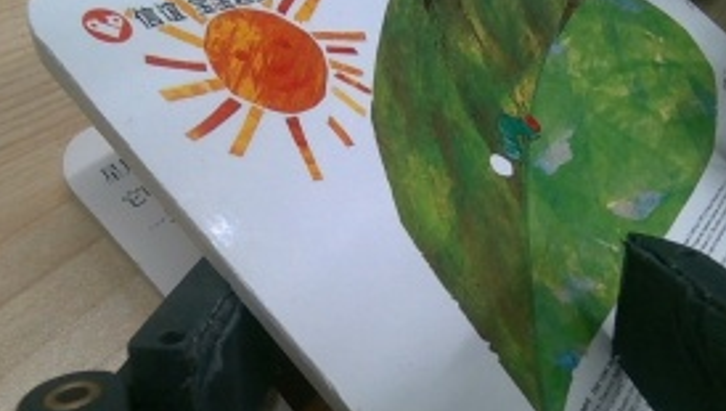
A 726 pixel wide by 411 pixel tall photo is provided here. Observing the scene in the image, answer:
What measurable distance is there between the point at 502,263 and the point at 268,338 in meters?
0.037

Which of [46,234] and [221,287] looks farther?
[46,234]

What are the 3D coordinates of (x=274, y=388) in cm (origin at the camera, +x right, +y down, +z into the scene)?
(-1.5, 3.1, 9.5)

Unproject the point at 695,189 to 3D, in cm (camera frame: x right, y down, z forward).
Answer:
(7.9, -0.4, 13.3)

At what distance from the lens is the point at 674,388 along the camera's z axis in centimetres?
7.4

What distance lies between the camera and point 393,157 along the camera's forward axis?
91 mm

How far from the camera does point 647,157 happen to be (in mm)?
131

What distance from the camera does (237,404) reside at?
7.3 cm

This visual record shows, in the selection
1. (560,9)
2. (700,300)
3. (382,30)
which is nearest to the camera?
(700,300)

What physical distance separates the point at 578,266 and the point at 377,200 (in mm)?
38

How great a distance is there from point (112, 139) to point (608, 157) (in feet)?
0.325

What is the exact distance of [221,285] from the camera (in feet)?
0.249

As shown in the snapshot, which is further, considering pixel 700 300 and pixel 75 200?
pixel 75 200

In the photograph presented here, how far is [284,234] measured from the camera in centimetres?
7.7

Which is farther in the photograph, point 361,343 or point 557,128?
point 557,128

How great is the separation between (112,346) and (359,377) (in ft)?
0.179

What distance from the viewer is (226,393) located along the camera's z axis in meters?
0.069

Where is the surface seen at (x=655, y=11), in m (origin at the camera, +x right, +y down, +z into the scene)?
(0.083, -0.055, 0.163)

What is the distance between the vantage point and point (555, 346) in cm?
8.4

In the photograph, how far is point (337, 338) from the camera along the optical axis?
7.3 centimetres

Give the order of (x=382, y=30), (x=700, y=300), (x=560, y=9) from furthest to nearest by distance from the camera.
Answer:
(x=560, y=9)
(x=382, y=30)
(x=700, y=300)

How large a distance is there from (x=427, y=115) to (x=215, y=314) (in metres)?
0.060
